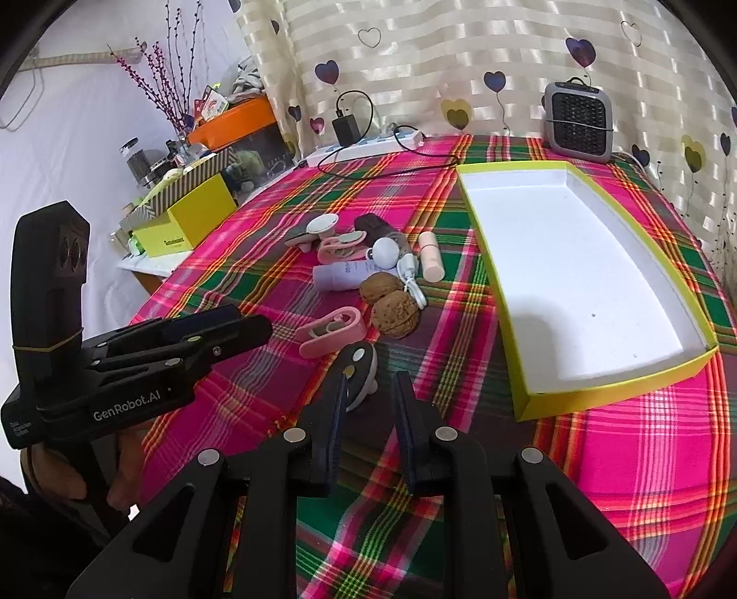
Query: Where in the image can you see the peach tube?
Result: x=430, y=262
